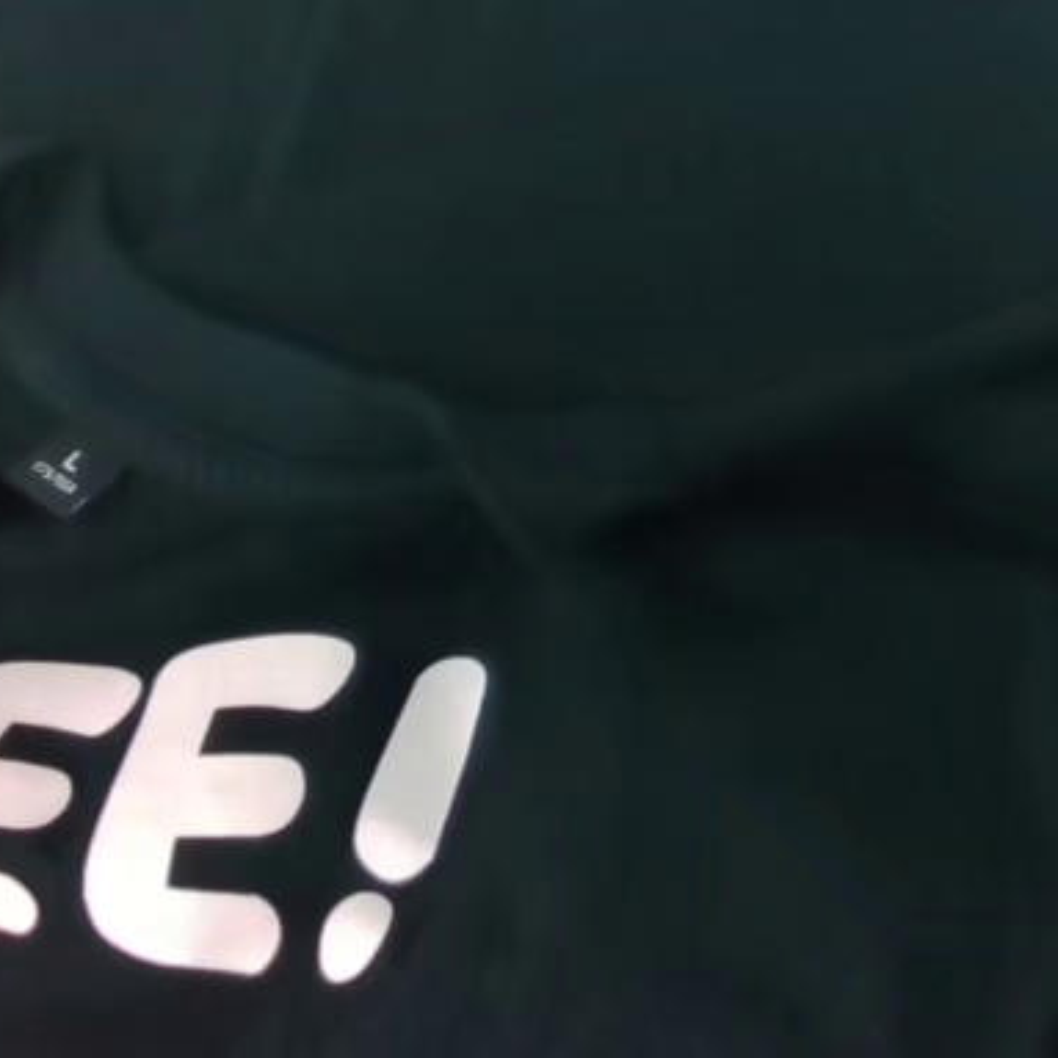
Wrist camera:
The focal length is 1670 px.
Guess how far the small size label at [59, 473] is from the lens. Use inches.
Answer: ~12.5 inches
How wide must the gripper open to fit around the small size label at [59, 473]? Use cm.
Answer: ~1.5 centimeters
